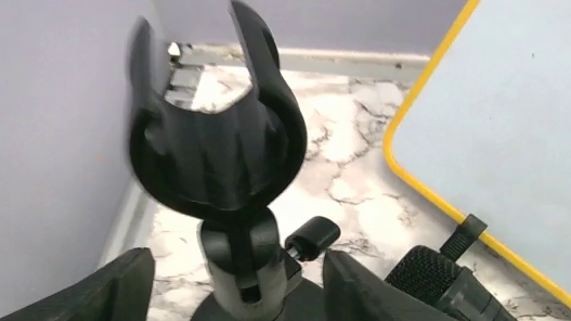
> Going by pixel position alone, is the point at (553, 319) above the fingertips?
no
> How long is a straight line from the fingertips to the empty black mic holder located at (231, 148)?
roughly 55 millimeters
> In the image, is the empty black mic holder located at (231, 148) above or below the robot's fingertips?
above
